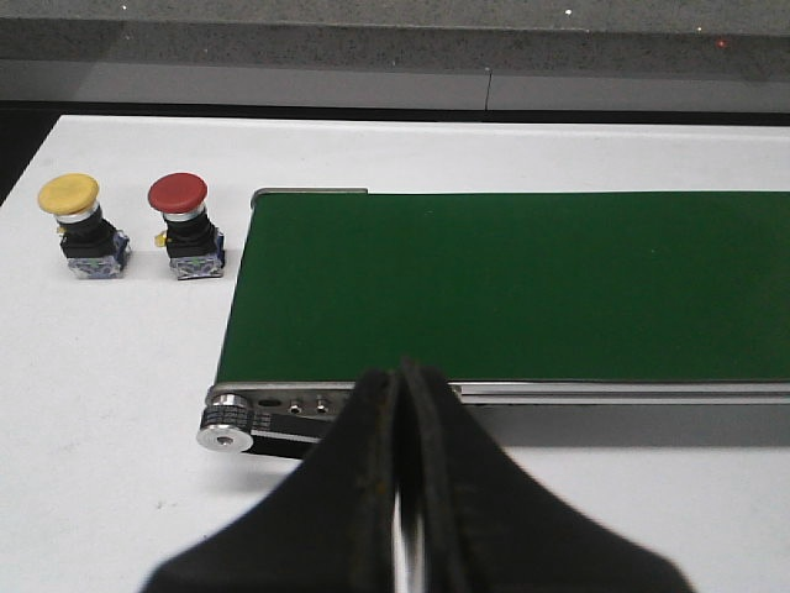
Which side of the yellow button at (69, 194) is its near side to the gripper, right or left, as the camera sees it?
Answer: right
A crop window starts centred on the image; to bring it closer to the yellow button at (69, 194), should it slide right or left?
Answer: left
